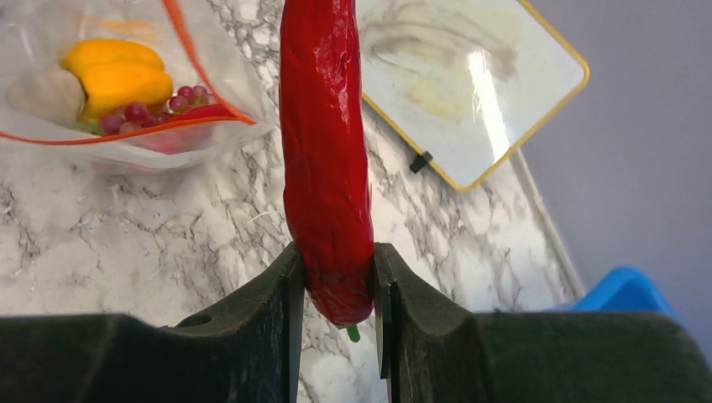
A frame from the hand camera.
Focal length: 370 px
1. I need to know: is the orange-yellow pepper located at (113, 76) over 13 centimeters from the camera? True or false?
true
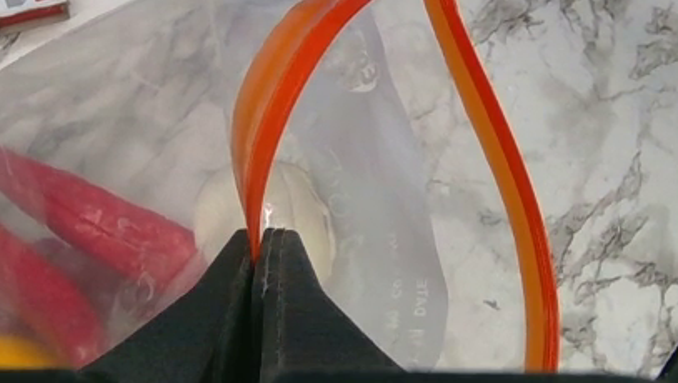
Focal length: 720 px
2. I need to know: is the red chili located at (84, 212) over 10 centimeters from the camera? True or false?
true
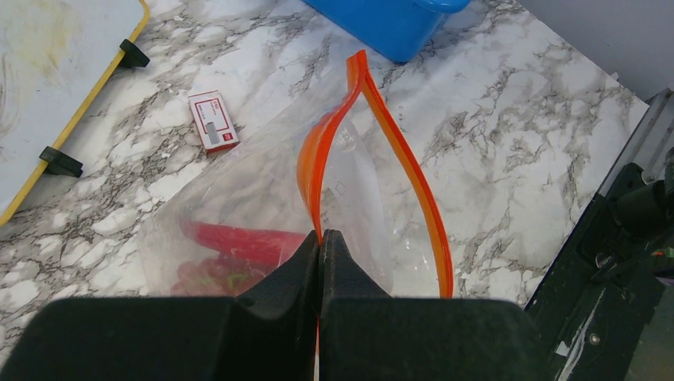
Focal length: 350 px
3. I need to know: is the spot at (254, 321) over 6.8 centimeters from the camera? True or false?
false
